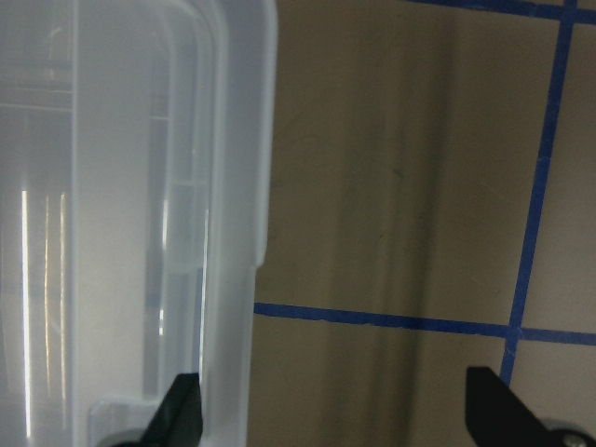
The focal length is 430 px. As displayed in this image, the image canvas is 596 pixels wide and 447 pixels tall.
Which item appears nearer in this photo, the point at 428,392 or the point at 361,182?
the point at 361,182

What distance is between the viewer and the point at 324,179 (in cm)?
31.8

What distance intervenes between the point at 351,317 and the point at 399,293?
0.041 metres

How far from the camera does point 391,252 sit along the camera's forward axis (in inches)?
12.89

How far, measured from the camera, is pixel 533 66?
31.0 cm

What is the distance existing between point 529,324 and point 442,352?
0.071m

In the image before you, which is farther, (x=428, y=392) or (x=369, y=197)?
(x=428, y=392)

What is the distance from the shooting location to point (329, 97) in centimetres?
31.0

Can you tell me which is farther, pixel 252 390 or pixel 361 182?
pixel 252 390

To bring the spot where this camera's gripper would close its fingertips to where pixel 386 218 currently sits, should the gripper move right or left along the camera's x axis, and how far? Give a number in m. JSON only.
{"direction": "right", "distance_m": 0.053}

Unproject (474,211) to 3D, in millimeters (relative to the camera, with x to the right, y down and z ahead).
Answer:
(131, -9, 324)

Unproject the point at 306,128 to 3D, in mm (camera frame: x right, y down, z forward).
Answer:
(5, -69, 312)

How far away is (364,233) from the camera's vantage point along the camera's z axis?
0.325 m

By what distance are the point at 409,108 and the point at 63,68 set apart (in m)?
0.244

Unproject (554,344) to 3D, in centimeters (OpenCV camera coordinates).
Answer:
(20.1, 9.5, 34.1)

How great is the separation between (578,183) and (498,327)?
0.124m

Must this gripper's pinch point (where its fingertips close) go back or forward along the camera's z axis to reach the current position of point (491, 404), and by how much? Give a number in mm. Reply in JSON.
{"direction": "back", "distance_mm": 34}

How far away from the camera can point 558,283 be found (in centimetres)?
33.4

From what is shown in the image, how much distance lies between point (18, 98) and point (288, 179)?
196mm

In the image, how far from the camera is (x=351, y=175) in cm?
31.8

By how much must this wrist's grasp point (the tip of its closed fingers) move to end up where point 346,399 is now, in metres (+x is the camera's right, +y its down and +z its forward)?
(0.025, 0.082, 0.184)

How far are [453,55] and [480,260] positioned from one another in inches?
5.98

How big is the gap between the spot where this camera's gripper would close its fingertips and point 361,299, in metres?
0.176

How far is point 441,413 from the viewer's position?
0.348 meters

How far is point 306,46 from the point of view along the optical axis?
304 mm
